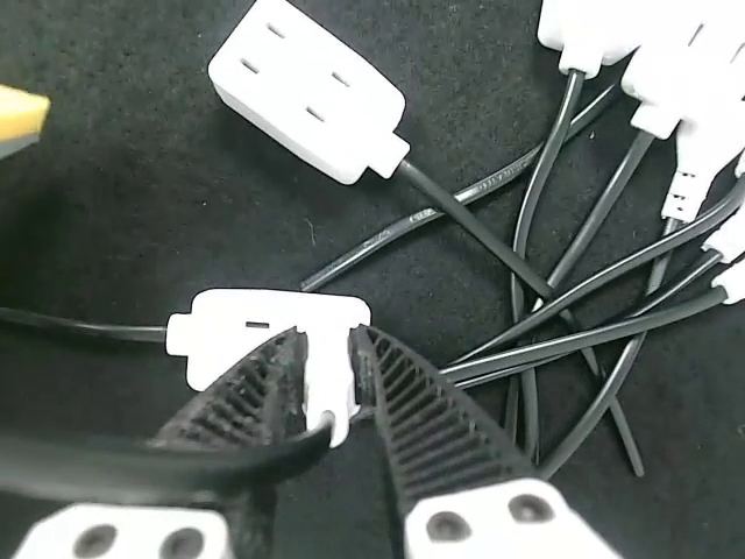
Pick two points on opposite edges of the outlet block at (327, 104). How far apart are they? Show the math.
Actual span ≈ 5.7 cm
Endpoints: (231, 34), (401, 159)
Apparent span = √((401 − 231)² + (159 − 34)²) = 211 px
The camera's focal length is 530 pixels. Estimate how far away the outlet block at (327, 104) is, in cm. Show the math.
Depth = focal length × actual span ÷ apparent span = 530 × 5.7 ÷ 211 = 14.3 cm
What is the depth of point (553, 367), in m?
0.17
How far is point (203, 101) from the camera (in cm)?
16.3
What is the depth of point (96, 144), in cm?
16.1
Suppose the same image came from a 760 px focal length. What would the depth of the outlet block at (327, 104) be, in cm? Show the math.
Depth = focal length × actual span ÷ apparent span = 760 × 5.7 ÷ 211 = 20.5 cm
